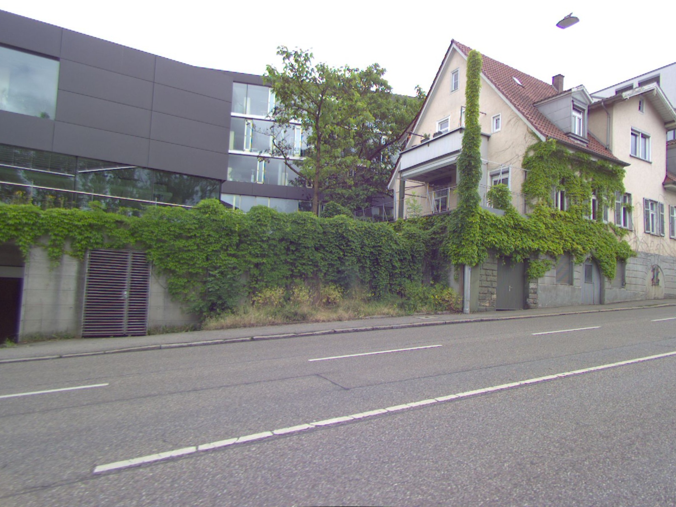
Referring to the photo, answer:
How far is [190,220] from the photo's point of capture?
38.3 ft

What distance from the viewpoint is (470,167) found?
14.7 m

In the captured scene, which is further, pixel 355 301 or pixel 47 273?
pixel 355 301

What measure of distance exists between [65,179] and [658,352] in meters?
17.5

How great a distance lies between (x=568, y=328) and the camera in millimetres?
10374

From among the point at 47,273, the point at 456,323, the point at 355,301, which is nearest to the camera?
the point at 47,273

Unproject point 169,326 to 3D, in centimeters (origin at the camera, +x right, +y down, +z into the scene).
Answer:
(-466, 195, 1166)

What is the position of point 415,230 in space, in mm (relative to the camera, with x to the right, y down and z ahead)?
(2952, -839, 15710)

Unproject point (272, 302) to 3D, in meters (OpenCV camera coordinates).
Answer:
(-1.94, 1.40, 12.45)

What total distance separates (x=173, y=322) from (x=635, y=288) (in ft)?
73.6

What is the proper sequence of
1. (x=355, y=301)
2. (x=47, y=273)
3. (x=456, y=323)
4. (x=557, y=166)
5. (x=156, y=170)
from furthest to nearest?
(x=557, y=166)
(x=156, y=170)
(x=355, y=301)
(x=456, y=323)
(x=47, y=273)

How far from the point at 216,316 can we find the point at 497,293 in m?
11.2

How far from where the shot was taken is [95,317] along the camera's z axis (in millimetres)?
10663

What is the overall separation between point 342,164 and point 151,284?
8612mm

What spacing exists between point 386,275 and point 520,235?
5.86m

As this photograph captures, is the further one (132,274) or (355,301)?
(355,301)

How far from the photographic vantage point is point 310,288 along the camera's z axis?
540 inches

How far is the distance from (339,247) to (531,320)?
6.37 metres

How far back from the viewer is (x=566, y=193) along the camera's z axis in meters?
18.6

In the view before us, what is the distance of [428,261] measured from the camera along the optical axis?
1595 cm

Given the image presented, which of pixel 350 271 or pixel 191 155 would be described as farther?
pixel 191 155

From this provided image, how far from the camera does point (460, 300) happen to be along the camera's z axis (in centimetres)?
1477

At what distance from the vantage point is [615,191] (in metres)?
20.8
